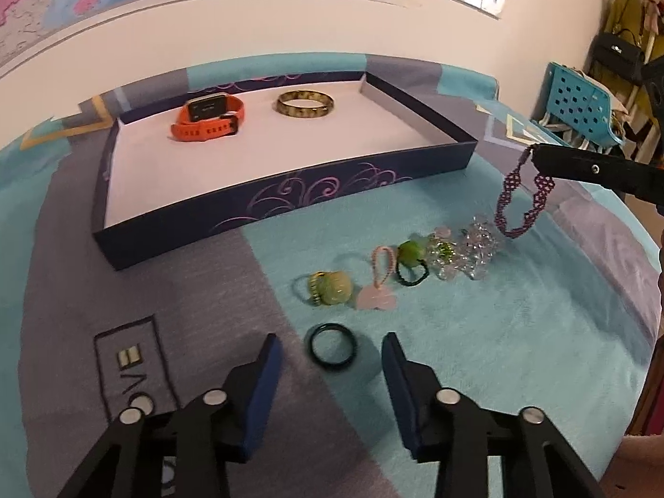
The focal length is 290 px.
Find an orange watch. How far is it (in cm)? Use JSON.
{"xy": [226, 119], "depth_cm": 21.9}
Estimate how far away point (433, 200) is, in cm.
20.7
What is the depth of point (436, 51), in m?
0.40
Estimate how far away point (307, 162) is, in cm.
21.6
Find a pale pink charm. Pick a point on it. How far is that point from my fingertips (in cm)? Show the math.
Where the fingertips would meet: pixel (330, 343), depth ~ 13.1 cm
Pale pink charm: pixel (372, 297), depth ~ 14.8 cm
Forward = object depth - fingertip depth = 14.8 - 13.1 = 1.7 cm
Right of the fingertips ~ 2.1 cm
Down from the fingertips ~ -2.0 cm
Distance = sqrt(forward**2 + right**2 + down**2) = sqrt(1.7**2 + 2.1**2 + (-2.0)**2) = 3.4 cm
